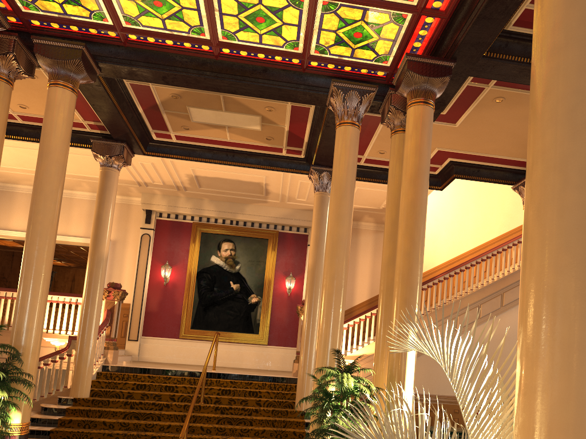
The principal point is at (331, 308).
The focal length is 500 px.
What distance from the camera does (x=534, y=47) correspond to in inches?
59.8

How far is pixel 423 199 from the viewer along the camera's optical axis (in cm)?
630

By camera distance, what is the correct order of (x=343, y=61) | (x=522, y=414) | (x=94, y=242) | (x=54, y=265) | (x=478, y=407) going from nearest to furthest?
(x=522, y=414)
(x=478, y=407)
(x=343, y=61)
(x=94, y=242)
(x=54, y=265)

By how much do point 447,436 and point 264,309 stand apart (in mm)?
13241

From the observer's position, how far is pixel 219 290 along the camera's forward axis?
576 inches

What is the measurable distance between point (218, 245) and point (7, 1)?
8.82 m

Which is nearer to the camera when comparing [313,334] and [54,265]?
[313,334]

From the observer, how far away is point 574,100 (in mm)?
1348

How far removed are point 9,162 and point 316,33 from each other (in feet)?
32.6

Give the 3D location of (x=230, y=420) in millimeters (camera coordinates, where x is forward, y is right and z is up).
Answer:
(9277, -1869, -2108)

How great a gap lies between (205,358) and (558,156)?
45.5 ft

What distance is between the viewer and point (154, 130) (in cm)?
975

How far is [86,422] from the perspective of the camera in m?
8.66

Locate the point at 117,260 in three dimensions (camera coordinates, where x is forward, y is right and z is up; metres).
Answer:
(14.57, -6.32, 1.40)

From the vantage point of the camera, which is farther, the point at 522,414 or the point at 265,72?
the point at 265,72

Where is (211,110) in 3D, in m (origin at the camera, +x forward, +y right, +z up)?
(8.75, -2.17, 3.49)

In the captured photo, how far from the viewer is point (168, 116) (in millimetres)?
9129

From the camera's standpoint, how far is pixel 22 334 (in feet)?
20.6

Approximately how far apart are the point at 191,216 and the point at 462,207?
8529 millimetres

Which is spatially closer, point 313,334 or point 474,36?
point 474,36

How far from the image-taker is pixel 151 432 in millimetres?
8699

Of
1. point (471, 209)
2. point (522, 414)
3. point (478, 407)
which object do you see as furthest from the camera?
point (471, 209)

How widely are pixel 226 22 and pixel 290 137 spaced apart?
335cm
